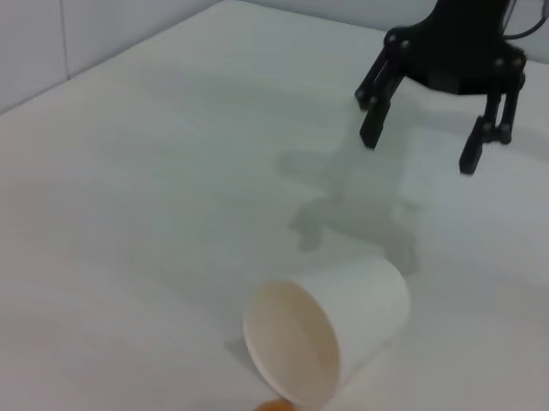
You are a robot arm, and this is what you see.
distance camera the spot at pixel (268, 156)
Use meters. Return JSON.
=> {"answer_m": 0.58}
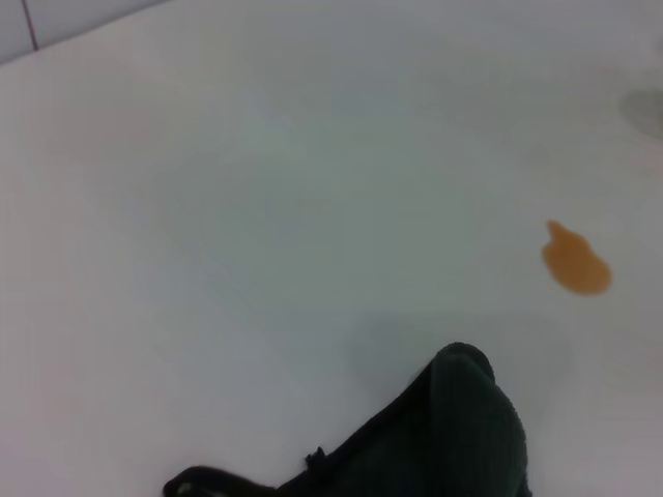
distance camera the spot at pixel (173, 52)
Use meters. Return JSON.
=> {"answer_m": 0.45}
